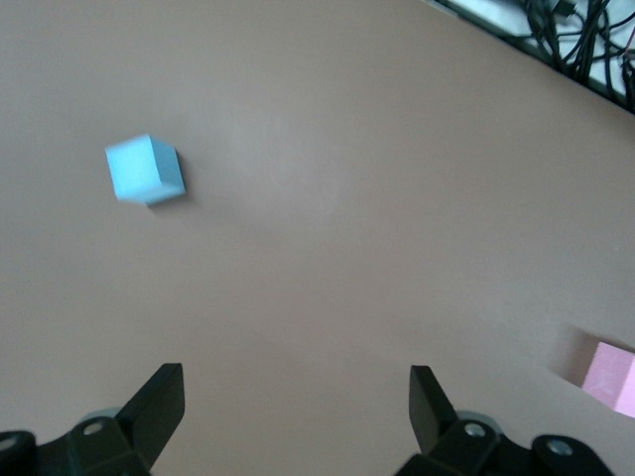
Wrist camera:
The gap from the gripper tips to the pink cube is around 40 centimetres.
